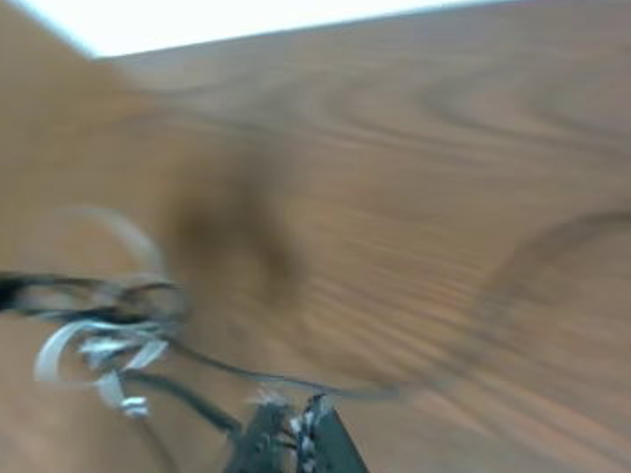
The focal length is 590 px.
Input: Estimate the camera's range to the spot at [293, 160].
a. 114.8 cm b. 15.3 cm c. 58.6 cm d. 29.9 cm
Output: c
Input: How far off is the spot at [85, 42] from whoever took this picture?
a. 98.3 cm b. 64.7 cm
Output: a
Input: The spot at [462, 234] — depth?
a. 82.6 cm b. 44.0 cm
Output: b
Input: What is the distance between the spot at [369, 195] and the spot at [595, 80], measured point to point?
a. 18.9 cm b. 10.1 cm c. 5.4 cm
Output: a
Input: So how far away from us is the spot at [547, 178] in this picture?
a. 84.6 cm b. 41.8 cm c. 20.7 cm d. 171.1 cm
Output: b
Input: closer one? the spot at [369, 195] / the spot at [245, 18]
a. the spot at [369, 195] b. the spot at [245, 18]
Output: a
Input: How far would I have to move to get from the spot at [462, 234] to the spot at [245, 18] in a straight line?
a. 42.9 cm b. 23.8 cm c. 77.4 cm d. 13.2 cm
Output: a
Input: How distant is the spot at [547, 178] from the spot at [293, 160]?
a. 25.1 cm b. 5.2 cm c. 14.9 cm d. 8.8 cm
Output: a
